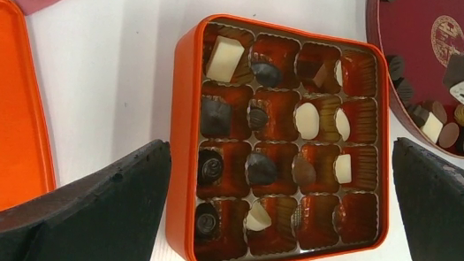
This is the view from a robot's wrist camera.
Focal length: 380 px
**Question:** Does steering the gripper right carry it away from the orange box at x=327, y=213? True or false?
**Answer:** false

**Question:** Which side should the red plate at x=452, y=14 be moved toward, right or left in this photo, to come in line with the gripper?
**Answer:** left

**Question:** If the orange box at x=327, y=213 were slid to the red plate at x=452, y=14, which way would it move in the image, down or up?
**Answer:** up

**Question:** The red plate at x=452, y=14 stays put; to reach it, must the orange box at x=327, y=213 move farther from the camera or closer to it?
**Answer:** farther

